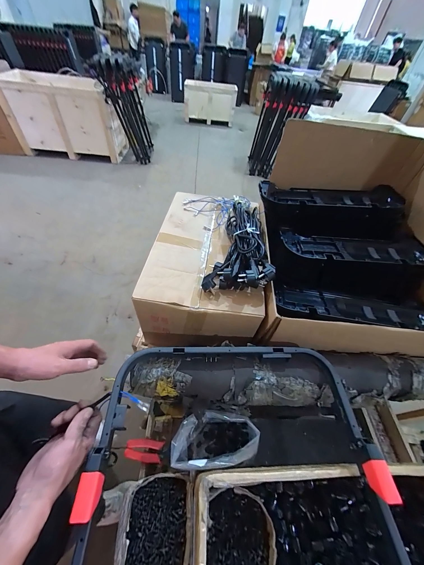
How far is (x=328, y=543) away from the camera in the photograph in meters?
0.444

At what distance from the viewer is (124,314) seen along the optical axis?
1561 millimetres

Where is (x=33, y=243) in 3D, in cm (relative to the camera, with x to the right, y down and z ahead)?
(-157.4, -34.1, 192.3)

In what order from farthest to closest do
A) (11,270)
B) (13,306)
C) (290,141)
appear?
(11,270), (13,306), (290,141)

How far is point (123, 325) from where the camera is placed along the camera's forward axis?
1525 millimetres

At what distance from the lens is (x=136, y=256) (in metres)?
1.982

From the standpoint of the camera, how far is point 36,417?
1.855 ft

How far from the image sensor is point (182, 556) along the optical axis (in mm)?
445

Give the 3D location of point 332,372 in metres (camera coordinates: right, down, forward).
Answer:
(0.274, 0.206, 0.497)

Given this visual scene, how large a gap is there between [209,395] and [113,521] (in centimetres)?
87.2

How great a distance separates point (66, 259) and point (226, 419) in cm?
188.9

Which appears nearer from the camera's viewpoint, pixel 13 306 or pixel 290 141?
pixel 290 141

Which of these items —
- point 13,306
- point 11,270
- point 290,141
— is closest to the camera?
point 290,141

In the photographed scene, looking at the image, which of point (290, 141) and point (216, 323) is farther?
point (290, 141)

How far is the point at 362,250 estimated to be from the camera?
70.8cm

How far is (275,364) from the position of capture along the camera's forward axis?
0.532 metres

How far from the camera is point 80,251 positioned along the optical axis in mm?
1930

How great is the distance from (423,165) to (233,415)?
982 millimetres

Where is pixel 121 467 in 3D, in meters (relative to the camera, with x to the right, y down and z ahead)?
(-0.438, 0.891, 1.050)

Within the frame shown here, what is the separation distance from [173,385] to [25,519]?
0.919 ft

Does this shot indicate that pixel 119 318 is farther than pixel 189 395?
Yes

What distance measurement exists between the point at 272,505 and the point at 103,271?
1814mm

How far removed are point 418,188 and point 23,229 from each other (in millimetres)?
2820
